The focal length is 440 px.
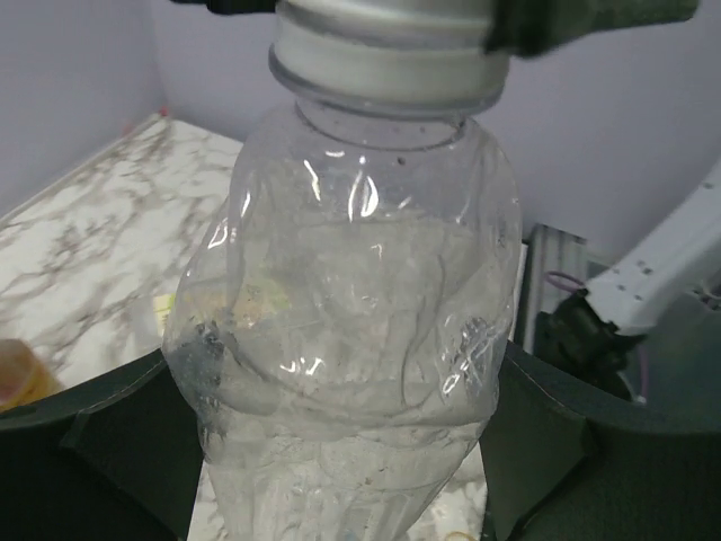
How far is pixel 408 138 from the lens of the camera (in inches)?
3.36

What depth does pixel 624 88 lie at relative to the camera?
1.937ft

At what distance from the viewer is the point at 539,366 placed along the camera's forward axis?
102 millimetres

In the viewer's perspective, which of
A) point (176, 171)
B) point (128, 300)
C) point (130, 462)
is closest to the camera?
point (130, 462)

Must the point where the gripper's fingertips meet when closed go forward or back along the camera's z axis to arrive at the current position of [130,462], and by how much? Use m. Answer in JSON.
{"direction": "back", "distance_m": 0.061}

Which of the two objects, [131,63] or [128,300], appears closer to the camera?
[128,300]

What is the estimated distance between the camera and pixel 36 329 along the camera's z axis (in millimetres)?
507

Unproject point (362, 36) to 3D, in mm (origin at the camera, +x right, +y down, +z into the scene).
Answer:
(0, -39, 71)

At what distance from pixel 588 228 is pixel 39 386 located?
778 mm

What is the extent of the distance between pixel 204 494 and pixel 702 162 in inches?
29.98

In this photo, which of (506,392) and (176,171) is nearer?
(506,392)

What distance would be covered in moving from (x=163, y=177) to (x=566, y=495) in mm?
765

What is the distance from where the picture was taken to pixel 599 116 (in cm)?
62.6

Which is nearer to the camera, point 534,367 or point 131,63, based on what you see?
point 534,367

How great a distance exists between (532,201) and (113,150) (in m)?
0.720

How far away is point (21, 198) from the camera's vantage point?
0.635m

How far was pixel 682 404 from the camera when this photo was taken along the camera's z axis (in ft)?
1.896

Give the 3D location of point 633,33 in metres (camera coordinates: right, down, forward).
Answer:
(0.336, -0.303, 0.544)

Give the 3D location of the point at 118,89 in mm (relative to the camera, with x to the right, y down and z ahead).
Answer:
(-417, -317, 742)

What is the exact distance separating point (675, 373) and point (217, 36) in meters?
0.882

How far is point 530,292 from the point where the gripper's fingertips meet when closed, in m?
0.588

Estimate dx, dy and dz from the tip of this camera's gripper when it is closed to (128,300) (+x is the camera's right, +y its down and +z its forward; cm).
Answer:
(-29.0, 1.2, 40.5)

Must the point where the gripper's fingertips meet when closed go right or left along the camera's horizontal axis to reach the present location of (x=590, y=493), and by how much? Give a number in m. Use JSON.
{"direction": "right", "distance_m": 0.041}

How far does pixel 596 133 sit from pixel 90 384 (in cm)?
71.8

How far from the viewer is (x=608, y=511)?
0.212 feet

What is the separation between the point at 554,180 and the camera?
716 millimetres

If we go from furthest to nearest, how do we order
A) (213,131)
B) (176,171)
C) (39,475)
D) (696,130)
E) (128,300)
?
(213,131) > (176,171) > (696,130) > (128,300) > (39,475)
